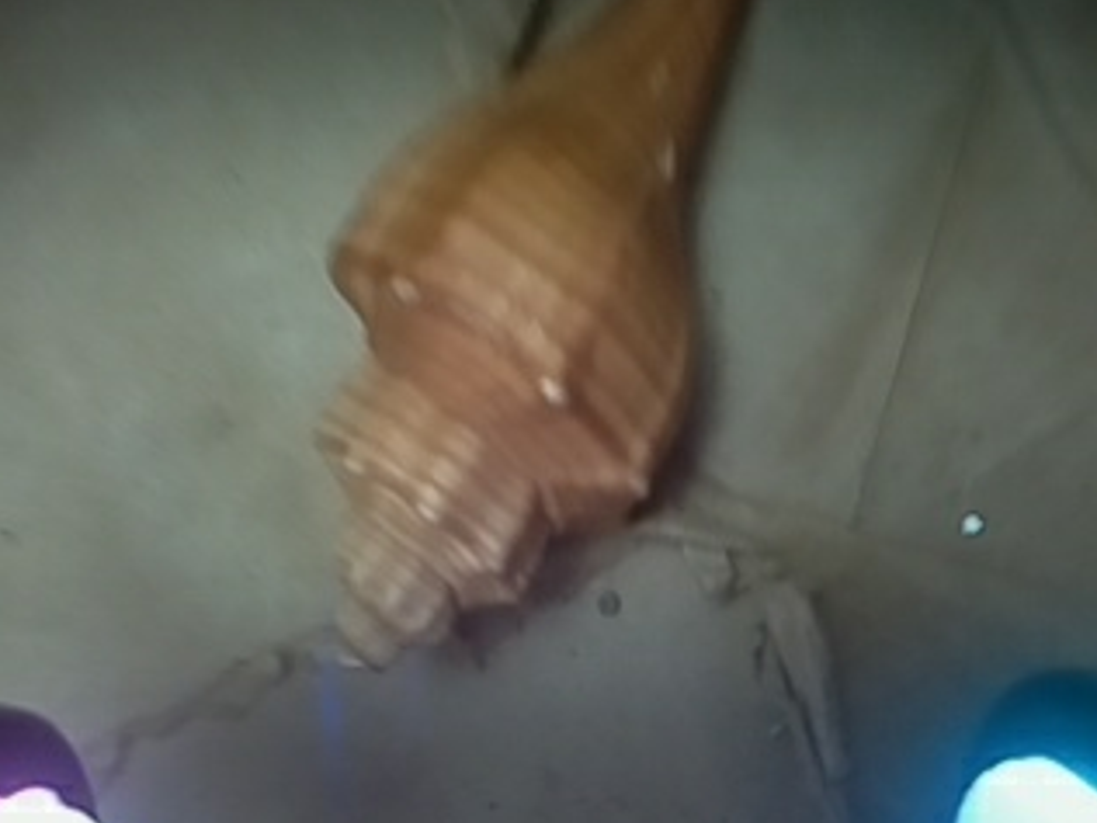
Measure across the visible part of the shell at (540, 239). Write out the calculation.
Real span ≈ 2.9 cm
Opposite edges: (358, 205), (689, 268)
Span in the image = √((689 - 358)² + (268 - 205)²) = 337 px
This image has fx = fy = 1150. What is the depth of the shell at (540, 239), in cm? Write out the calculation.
Distance = focal length · real span / span in the image = 1150 · 2.9 / 337 = 9.9 cm
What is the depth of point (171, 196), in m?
0.118
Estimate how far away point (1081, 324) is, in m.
0.112
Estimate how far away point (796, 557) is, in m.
0.112
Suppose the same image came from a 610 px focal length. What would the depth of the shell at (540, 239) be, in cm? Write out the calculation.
Distance = focal length · real span / span in the image = 610 · 2.9 / 337 = 5.2 cm
